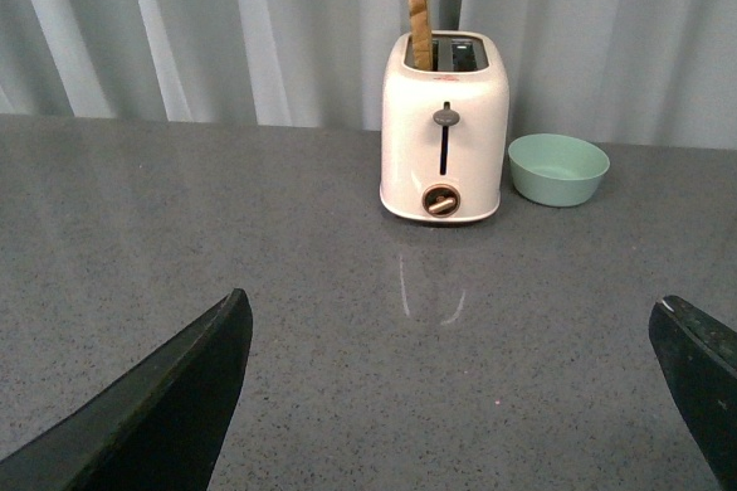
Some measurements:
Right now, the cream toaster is 374 mm from the gripper tips.
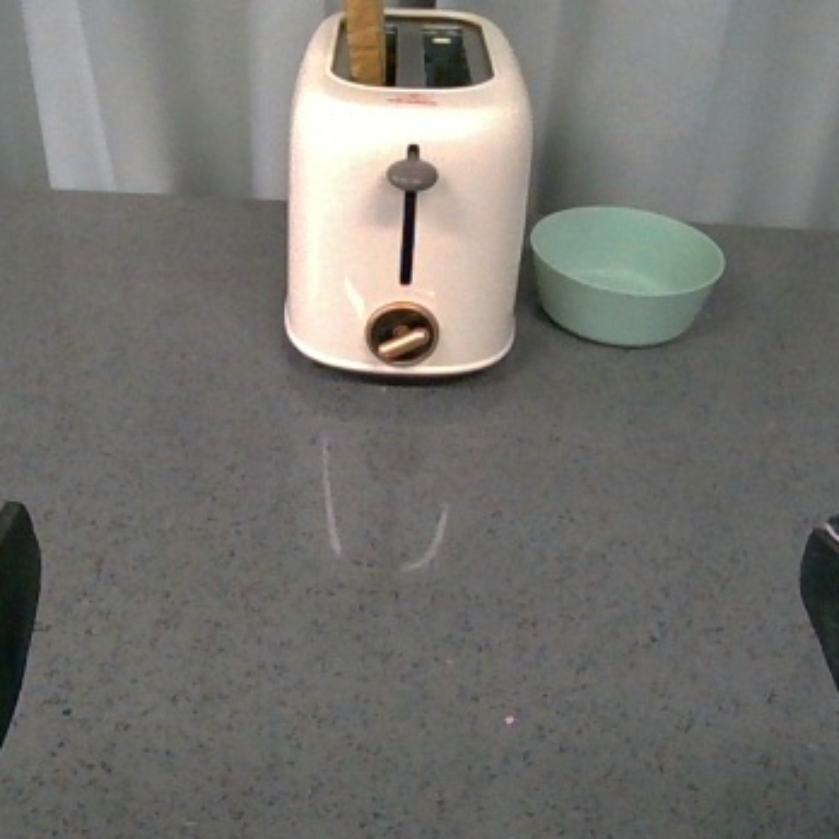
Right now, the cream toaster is 375 mm from the gripper tips.
